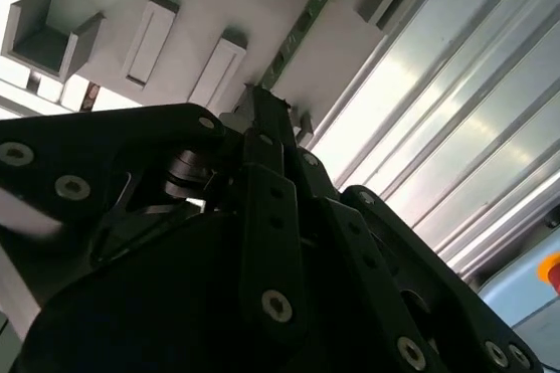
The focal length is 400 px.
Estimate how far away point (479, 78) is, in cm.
26.6
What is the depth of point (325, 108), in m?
0.277
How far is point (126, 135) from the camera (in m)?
0.095
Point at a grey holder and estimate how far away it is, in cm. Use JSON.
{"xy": [53, 53], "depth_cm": 24.1}
